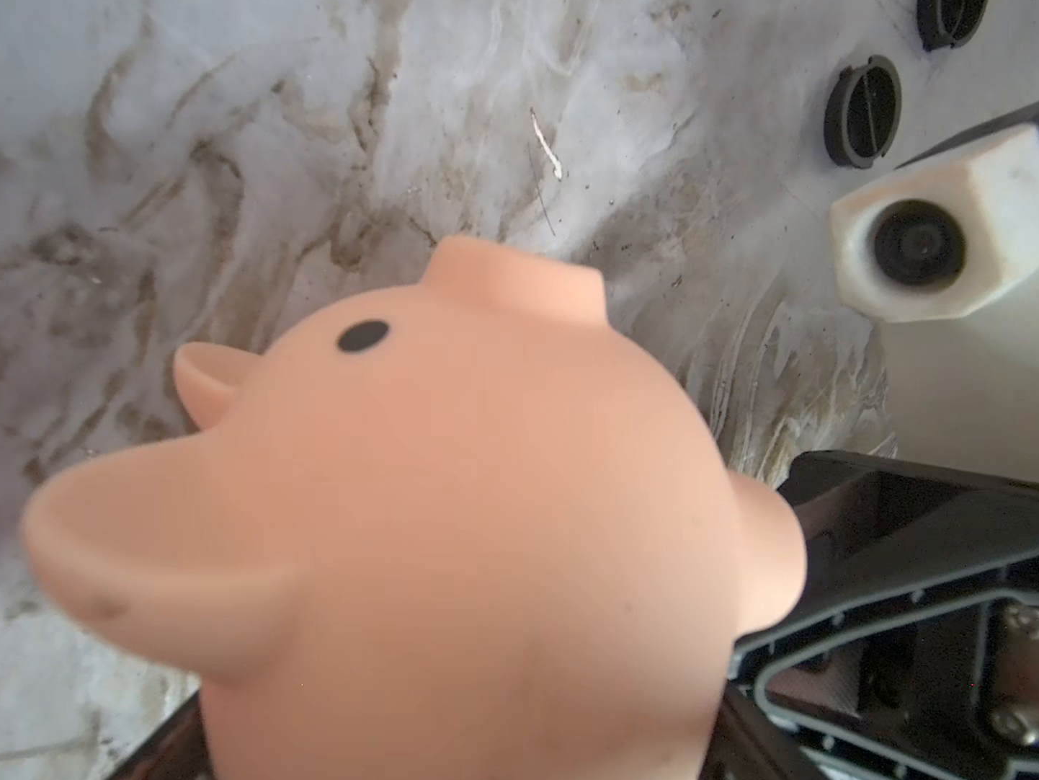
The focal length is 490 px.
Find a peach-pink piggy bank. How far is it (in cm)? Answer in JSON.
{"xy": [402, 561], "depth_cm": 5.6}
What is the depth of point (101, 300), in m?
0.110
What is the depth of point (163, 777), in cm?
6.8
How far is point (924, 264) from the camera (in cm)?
11.3
